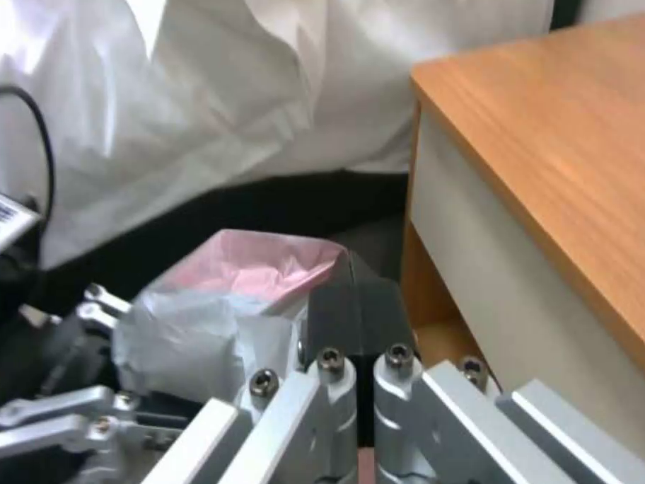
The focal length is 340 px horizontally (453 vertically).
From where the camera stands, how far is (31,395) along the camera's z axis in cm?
16.2

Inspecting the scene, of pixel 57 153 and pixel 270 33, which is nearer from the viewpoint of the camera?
pixel 270 33

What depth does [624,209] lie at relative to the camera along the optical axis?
22.4 centimetres

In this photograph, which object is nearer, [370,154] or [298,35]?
[298,35]

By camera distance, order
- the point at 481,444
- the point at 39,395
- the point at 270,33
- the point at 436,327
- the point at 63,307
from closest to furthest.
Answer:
the point at 481,444 < the point at 39,395 < the point at 270,33 < the point at 63,307 < the point at 436,327

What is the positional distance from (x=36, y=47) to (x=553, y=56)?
0.521m

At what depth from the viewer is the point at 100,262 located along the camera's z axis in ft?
1.384

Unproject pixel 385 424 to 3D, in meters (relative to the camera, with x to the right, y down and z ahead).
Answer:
(0.016, 0.036, 0.090)

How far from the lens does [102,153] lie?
14.05 inches

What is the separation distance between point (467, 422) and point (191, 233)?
44.1 cm

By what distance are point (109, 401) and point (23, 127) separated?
0.303 meters

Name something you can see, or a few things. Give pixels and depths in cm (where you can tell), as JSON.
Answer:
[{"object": "desk", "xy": [549, 139], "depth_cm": 27.7}, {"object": "bag", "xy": [252, 265]}]

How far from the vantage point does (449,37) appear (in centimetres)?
44.2

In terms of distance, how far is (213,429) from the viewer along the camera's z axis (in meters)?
0.072

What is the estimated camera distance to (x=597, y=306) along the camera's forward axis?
0.192m

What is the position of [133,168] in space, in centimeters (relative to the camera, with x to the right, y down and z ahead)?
(-20.6, -6.0, 37.6)

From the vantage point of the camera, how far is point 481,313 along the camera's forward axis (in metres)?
0.337

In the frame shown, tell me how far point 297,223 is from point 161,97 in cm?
23.1
